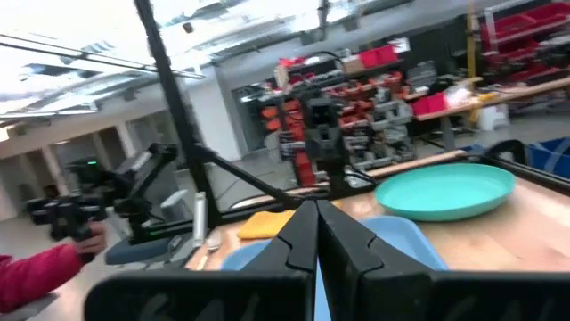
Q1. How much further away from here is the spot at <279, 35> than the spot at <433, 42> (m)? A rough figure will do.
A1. 0.7

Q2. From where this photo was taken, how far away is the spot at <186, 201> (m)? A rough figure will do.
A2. 2.1

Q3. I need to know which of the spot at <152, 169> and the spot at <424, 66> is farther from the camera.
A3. spot at <424, 66>

